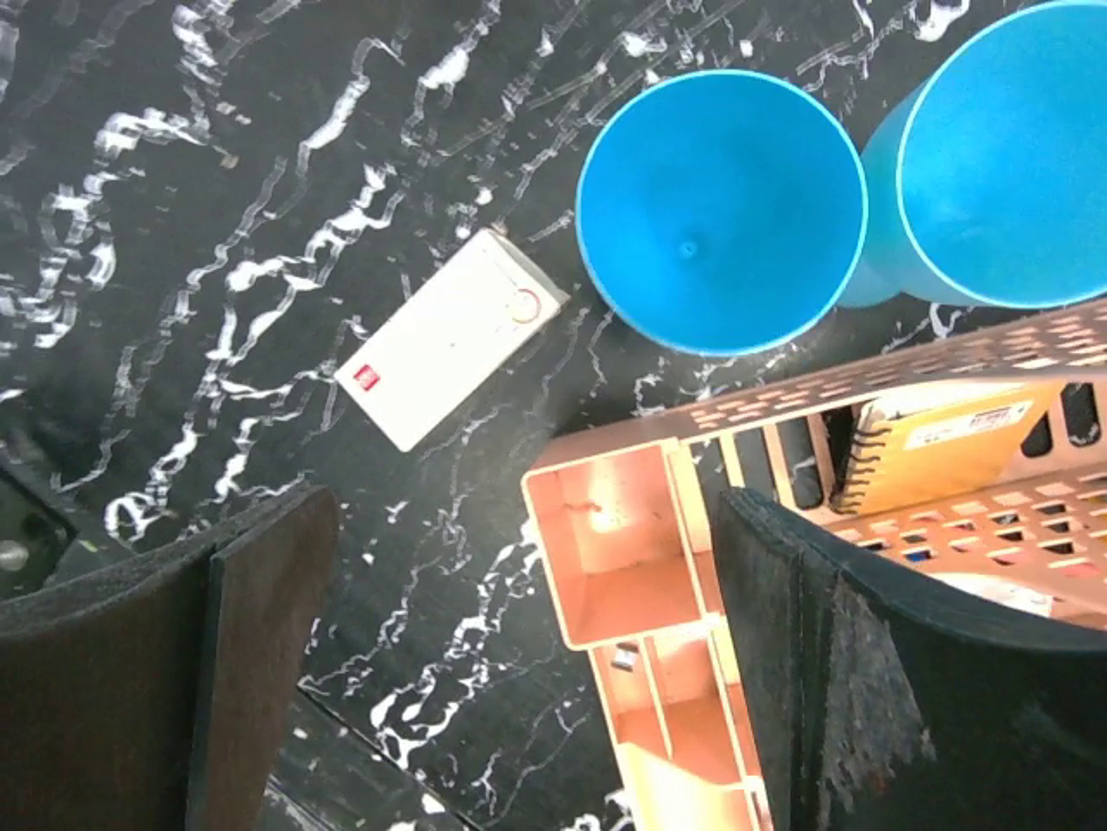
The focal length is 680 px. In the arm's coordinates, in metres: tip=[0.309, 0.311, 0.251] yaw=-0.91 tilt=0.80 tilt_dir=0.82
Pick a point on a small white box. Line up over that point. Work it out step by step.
Small white box: at (490, 298)
Where the gripper would land: (593, 415)
Gap right in the picture ≈ -0.050 m
Gap up in the picture ≈ 0.061 m
Picture right, in the arm's axes = (cos(yaw), sin(yaw)) = (cos(-0.91), sin(-0.91)) = (0.614, -0.790)
Picture up, in the arm's axes = (-sin(yaw), cos(yaw)) = (0.790, 0.614)
Move = gap right × picture right + gap up × picture up = -0.050 × (0.614, -0.790) + 0.061 × (0.790, 0.614) = (0.017, 0.077) m
Goal = tip + move = (0.309, 0.311) + (0.017, 0.077) = (0.326, 0.388) m
Length of the move = √(0.017² + 0.077²) = 0.079 m
Lined up before moving (within 0.02 m)? 0.079 ≥ 0.02, so no
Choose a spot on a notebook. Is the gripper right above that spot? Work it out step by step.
Notebook: at (940, 440)
Where the gripper would land: (593, 415)
Gap right in the picture ≈ 0.156 m
Gap up in the picture ≈ -0.003 m
Picture right, in the arm's axes = (cos(yaw), sin(yaw)) = (cos(-0.91), sin(-0.91)) = (0.614, -0.790)
Picture up, in the arm's axes = (-sin(yaw), cos(yaw)) = (0.790, 0.614)
Move = gap right × picture right + gap up × picture up = 0.156 × (0.614, -0.790) + (-0.003) × (0.790, 0.614) = (0.093, -0.125) m
Goal = tip + move = (0.309, 0.311) + (0.093, -0.125) = (0.402, 0.186) m
Length of the move = √(0.093² + (-0.125)²) = 0.156 m
Lined up (within 0.02 m)? 0.156 ≥ 0.02, so no
